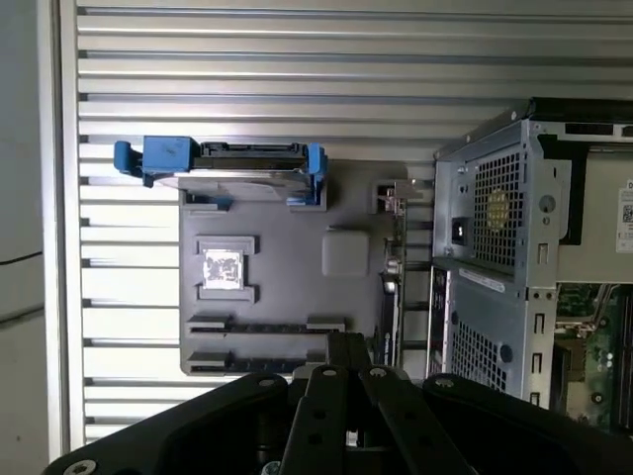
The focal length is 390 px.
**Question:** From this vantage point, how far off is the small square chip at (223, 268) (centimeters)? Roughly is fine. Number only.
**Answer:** 36

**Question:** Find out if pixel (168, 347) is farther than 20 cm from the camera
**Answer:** yes

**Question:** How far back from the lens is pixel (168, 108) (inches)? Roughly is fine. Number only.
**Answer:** 14

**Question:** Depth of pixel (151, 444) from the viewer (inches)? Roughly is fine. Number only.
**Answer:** 3

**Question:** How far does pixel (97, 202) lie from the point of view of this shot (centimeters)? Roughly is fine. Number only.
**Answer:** 37

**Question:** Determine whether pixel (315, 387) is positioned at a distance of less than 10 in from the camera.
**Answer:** yes

